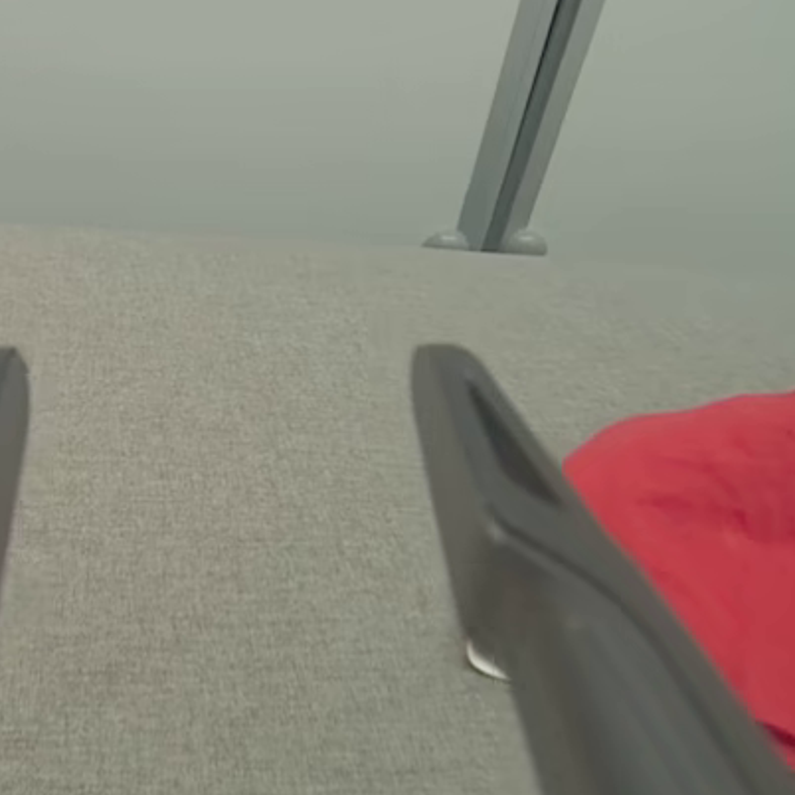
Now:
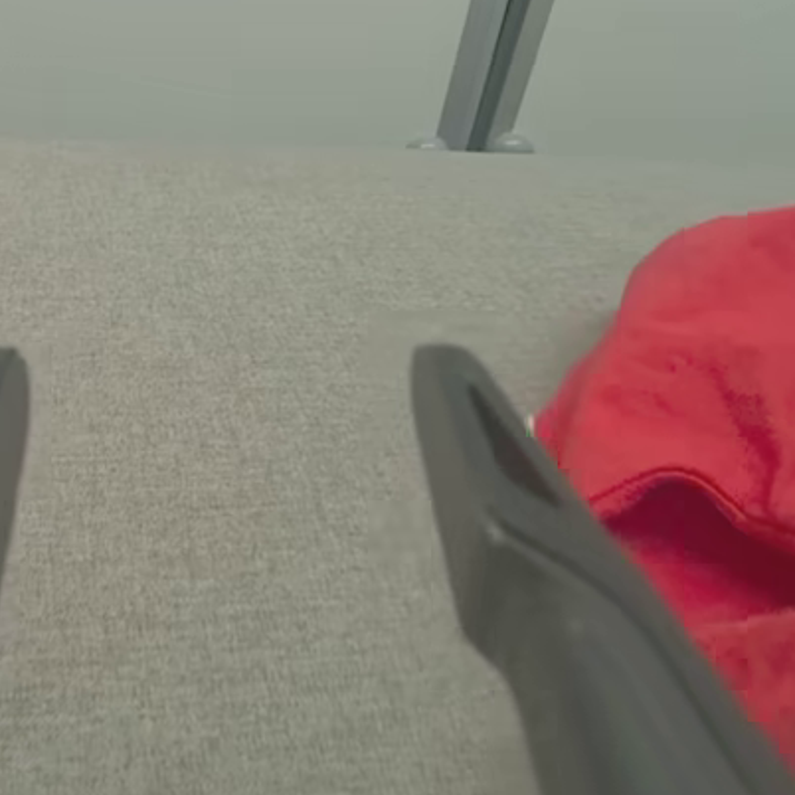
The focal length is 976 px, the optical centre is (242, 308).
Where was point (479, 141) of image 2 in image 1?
[493, 242]
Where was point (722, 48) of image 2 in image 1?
[721, 159]
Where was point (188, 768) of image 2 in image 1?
[236, 728]
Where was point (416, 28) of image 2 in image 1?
[439, 134]
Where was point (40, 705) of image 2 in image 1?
[126, 677]
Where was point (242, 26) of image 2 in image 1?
[282, 128]
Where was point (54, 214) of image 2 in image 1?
[125, 299]
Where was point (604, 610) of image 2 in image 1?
on the gripper
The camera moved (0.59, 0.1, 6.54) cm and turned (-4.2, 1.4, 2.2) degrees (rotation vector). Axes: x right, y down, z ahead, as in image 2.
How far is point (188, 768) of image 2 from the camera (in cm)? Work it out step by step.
Same point in image 1: (236, 728)
Lens distortion: small
Without the rotation = (236, 728) rotated by (4.2, -1.4, -2.2) degrees = (227, 646)
Shift in y = 646 - 768 = -122 px
Pixels from centre = 646 - 308 = 338 px
Depth = (focal length * move down - pixels from centre * move ahead) / shift = (976 * 0.1 - 338 * 6.54) / (-122) = (97.6 - 2210.52) / (-122) = -2112.92 / (-122) = 17.3 cm
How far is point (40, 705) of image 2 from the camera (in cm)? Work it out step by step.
Same point in image 1: (126, 677)
Lens distortion: small
Without the rotation = (126, 677) rotated by (4.2, -1.4, -2.2) degrees = (118, 603)
Shift in y = 603 - 705 = -102 px
Pixels from centre = 603 - 308 = 295 px
Depth = (focal length * move down - pixels from centre * move ahead) / shift = (976 * 0.1 - 295 * 6.54) / (-102) = (97.6 - 1929.3) / (-102) = -1831.7 / (-102) = 18.0 cm
